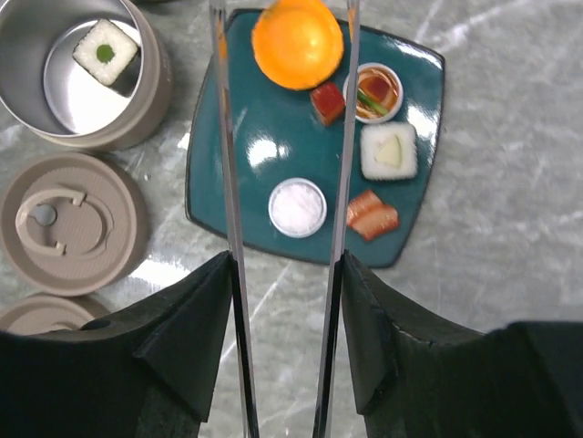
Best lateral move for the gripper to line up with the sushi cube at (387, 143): right.
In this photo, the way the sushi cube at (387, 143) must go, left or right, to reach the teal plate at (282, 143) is left.
